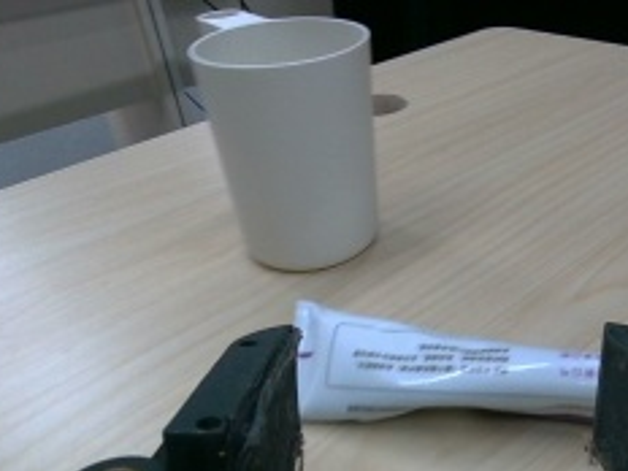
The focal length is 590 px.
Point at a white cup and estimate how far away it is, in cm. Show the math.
Location: (290, 136)
Edge pixels: (217, 147), (374, 138)
Span in pixels = sqrt((374 - 217)**2 + (147 - 138)**2) = 157 px
True span ~ 6.8 cm
Distance = focal length * true span / span in pixels = 590 * 6.8 / 157 = 25.6 cm
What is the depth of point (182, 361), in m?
0.237
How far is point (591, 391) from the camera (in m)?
0.178
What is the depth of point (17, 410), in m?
0.220
